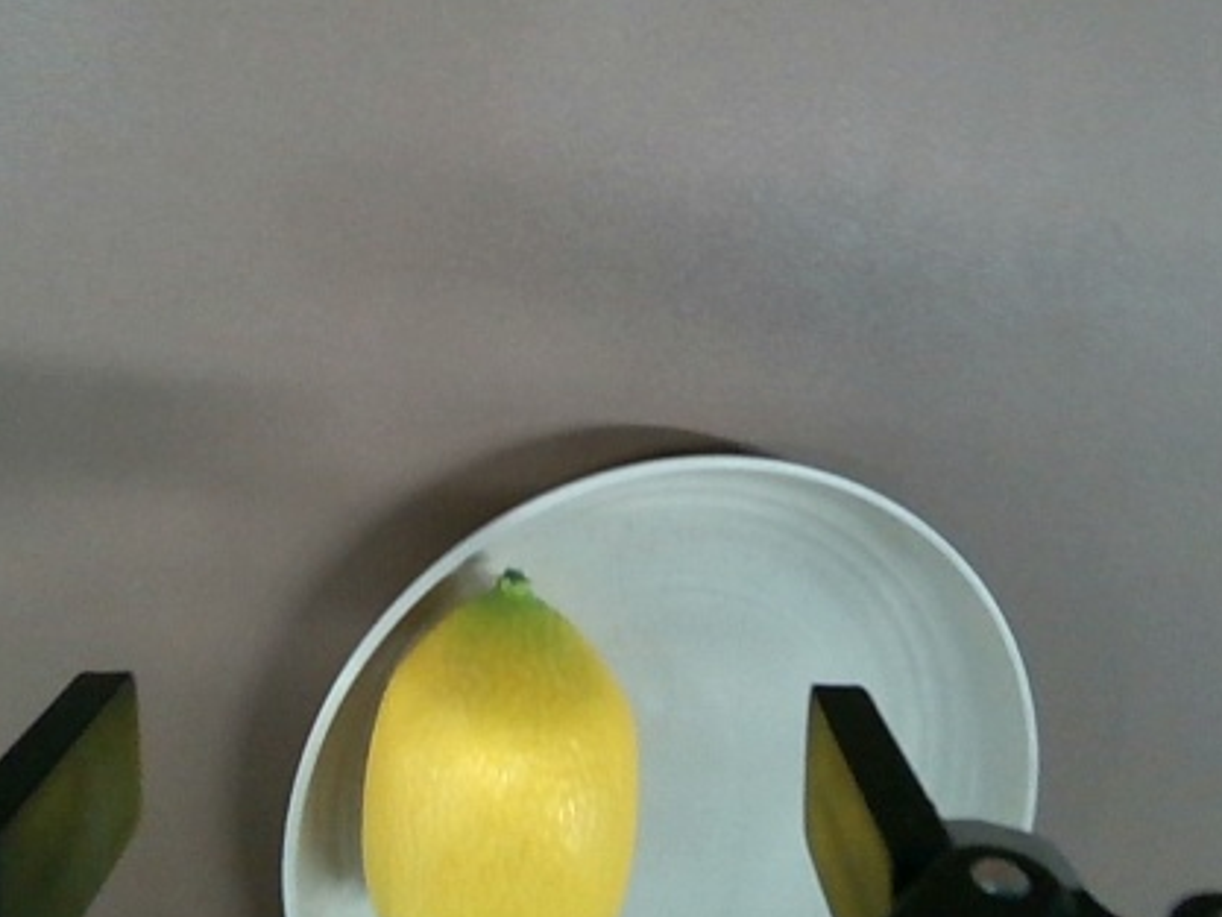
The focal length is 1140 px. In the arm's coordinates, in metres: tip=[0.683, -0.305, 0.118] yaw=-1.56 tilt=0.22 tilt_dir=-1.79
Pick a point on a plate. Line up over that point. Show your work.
Plate: pixel (830, 590)
Going straight down, the gripper lands at: (399, 497)
Gap right in the image ≈ 0.110 m
Gap up in the image ≈ -0.032 m
Image right, in the arm's axes = (cos(yaw), sin(yaw)) = (cos(-1.56), sin(-1.56)) = (0.011, -1.000)
Image up, in the arm's axes = (-sin(yaw), cos(yaw)) = (1.000, 0.011)
Move = gap right × image right + gap up × image up = 0.110 × (0.011, -1.000) + (-0.032) × (1.000, 0.011) = (-0.031, -0.110) m
Target = tip + move = (0.683, -0.305) + (-0.031, -0.110) = (0.652, -0.415) m
Distance to move = √((-0.031)² + (-0.110)²) = 0.114 m
Already lined up (within 0.02 m)? 0.114 ≥ 0.02, so no
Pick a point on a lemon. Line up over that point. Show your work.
Lemon: pixel (502, 786)
Going straight down, the gripper lands at: (399, 497)
Gap right in the image ≈ 0.014 m
Gap up in the image ≈ -0.045 m
Image right, in the arm's axes = (cos(yaw), sin(yaw)) = (cos(-1.56), sin(-1.56)) = (0.011, -1.000)
Image up, in the arm's axes = (-sin(yaw), cos(yaw)) = (1.000, 0.011)
Move = gap right × image right + gap up × image up = 0.014 × (0.011, -1.000) + (-0.045) × (1.000, 0.011) = (-0.045, -0.014) m
Target = tip + move = (0.683, -0.305) + (-0.045, -0.014) = (0.638, -0.319) m
Distance to move = √((-0.045)² + (-0.014)²) = 0.047 m
Already lined up (within 0.02 m)? 0.047 ≥ 0.02, so no
